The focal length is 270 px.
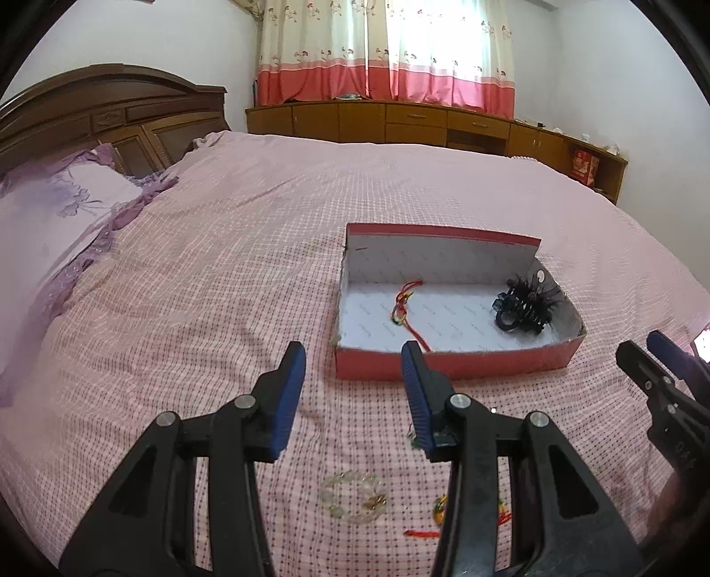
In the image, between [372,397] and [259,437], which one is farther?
[372,397]

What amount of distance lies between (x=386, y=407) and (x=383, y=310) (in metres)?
0.130

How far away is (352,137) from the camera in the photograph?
1967mm

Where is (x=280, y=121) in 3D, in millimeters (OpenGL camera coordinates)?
(-567, 1319, -1890)

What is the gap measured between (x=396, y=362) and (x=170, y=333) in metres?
0.248

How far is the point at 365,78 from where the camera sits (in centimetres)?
185.8

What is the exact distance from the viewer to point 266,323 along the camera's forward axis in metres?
0.294

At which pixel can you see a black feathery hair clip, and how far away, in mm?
[526, 304], 278 mm

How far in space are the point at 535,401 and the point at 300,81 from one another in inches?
99.48

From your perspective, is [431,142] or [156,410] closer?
[156,410]

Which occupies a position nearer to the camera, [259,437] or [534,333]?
[259,437]

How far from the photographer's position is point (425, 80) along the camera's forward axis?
1.925 m

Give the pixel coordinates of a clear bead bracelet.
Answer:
(355,497)

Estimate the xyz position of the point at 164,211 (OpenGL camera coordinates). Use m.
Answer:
(-0.427, 0.166, -0.509)

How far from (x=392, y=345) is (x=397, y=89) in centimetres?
250.4

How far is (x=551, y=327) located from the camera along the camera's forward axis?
0.280m

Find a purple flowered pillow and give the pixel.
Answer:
(58, 213)

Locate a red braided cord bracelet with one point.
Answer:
[400,309]

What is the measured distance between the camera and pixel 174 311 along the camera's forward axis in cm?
30.3

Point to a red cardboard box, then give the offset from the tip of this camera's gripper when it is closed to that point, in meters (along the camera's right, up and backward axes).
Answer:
[444, 364], offset (0.082, -0.035, -0.088)

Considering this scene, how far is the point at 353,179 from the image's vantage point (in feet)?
2.353

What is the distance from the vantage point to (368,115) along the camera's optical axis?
1.874 meters
